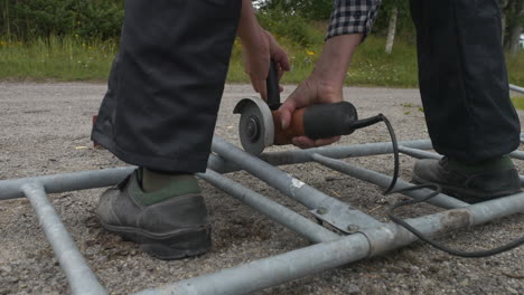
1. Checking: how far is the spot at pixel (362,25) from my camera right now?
152.6 centimetres
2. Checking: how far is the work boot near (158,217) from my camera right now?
130.9 centimetres
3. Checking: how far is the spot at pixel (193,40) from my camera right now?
123.9 centimetres
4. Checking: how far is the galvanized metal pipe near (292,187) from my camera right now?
143.2 centimetres
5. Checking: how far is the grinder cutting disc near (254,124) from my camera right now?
160.1 centimetres
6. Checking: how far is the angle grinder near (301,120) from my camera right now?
155.4 centimetres
